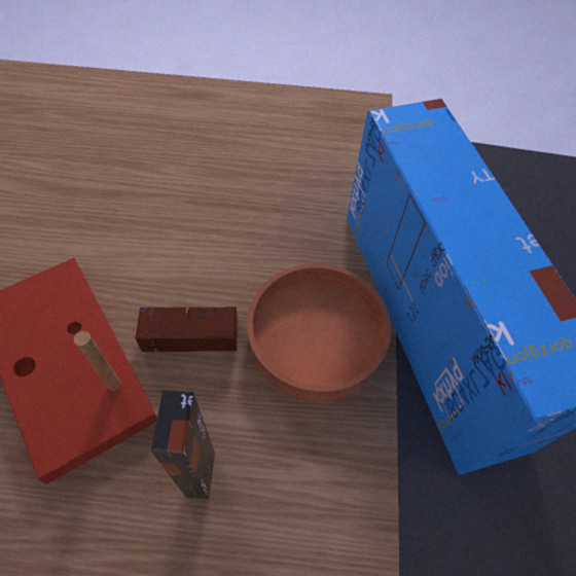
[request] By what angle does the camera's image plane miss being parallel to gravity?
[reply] 58°
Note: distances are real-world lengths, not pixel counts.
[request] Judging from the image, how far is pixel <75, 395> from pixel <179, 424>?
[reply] 105 mm
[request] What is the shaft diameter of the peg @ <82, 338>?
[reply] 7 mm
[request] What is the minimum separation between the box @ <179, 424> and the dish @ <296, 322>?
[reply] 44 mm
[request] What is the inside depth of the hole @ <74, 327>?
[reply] 5 mm
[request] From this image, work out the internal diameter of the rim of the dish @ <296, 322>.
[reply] 70 mm
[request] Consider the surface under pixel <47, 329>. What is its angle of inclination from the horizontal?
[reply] 0°
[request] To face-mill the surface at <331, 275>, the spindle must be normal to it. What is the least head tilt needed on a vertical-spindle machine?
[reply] 87°
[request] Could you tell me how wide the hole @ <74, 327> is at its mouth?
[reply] 8 mm
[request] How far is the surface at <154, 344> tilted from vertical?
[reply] 0°
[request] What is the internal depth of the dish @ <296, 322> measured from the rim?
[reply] 13 mm
